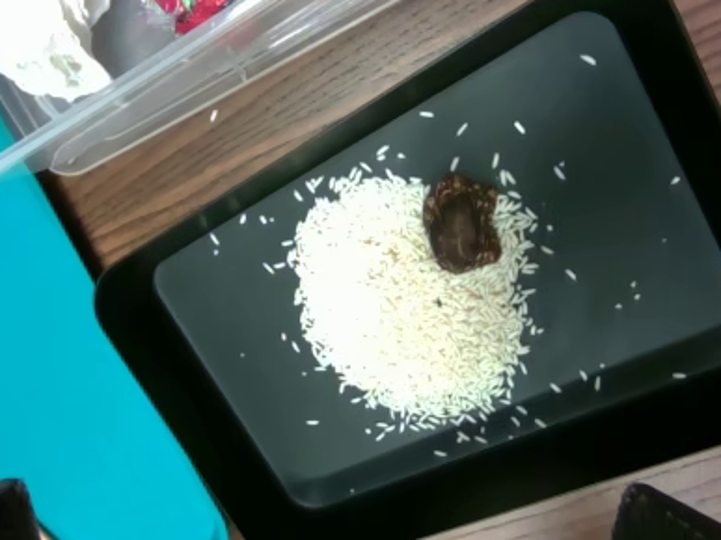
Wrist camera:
Prompt: the point at (682, 289) further than 60 cm from cam
Answer in JSON.
Response: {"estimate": false}

Prompt: Would you say the point at (92, 498) lies more than 90 cm from where the camera is? Answer in JSON.
Response: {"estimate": false}

Prompt: I'd like the distance from the camera to the point at (425, 110). Measure in centimeters. Answer in JSON.
Response: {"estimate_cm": 26.7}

Prompt: Checking: how far is the point at (621, 90) from my camera right now, in centimeters? Answer in JSON.
Response: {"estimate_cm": 25.2}

Prompt: i need the depth for the point at (600, 183)
Measure in centimeters. Answer in JSON.
Response: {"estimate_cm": 26.3}

